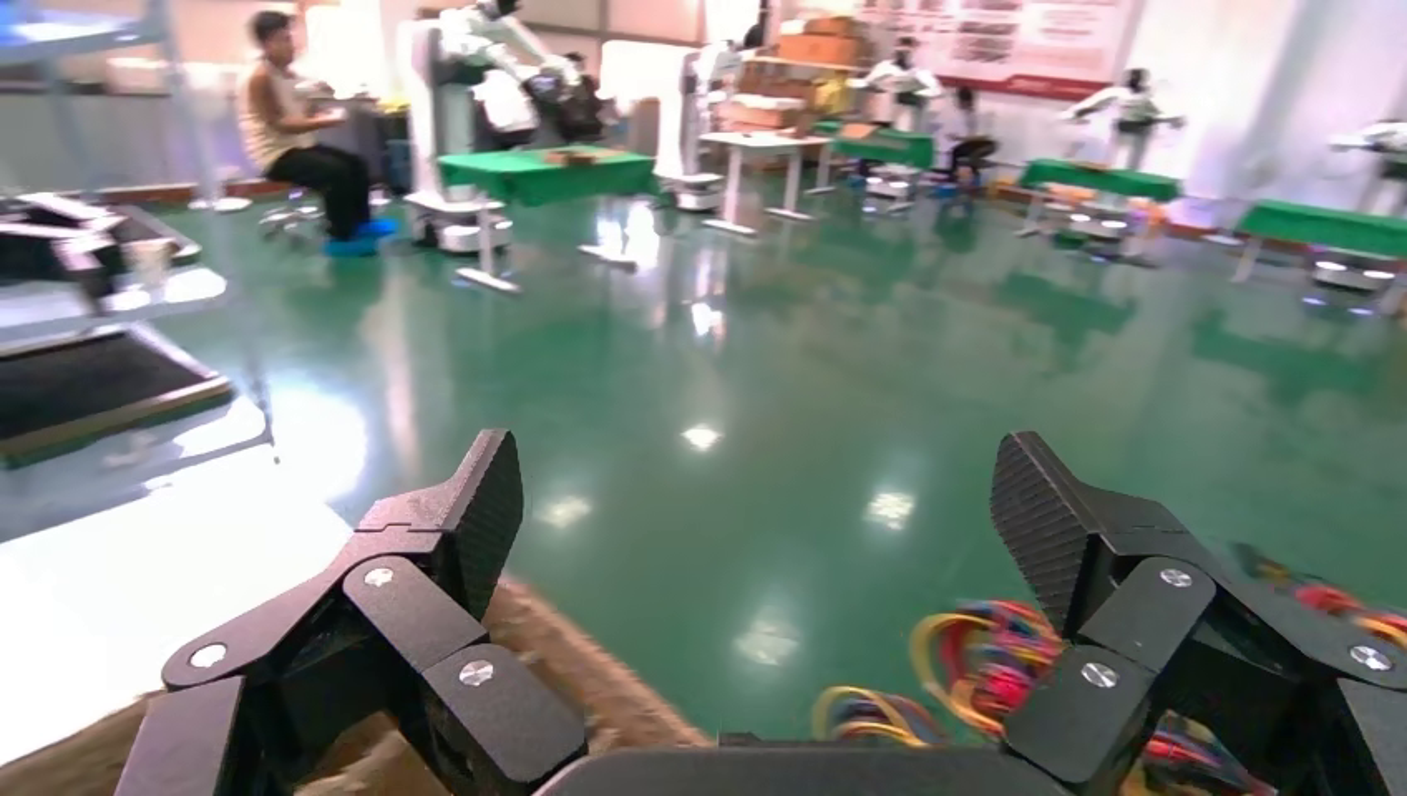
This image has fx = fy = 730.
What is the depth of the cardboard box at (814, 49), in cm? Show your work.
Real size ≈ 81.9 cm
Edge pixels: (780, 47), (866, 52)
Size in the image = √((866 - 780)² + (52 - 47)²) = 86 px
Depth = focal length · real size / size in the image = 730 · 81.9 / 86 = 695.2 cm
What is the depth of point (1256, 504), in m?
2.475
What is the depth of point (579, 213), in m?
5.539
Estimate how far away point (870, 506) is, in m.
2.338
